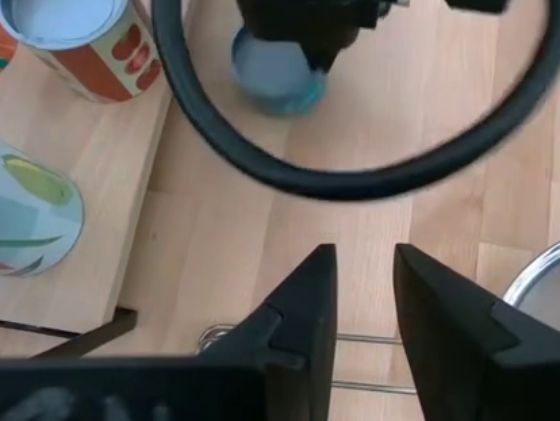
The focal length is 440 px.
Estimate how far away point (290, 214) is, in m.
0.290
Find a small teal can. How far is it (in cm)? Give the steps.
Location: (276, 77)
Edge pixels: (236, 34), (311, 108)
Size in the image = sqrt((311 - 236)^2 + (108 - 34)^2) = 105 px
True size ≈ 7.0 cm
Distance = focal length * true size / size in the image = 440 * 7.0 / 105 = 29.3 cm
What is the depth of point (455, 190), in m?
0.300
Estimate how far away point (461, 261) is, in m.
0.287
